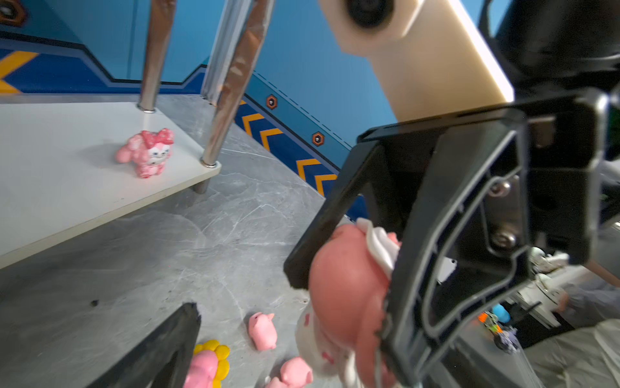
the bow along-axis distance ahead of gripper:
8 in.
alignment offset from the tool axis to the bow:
Left 7 in / up 1 in.
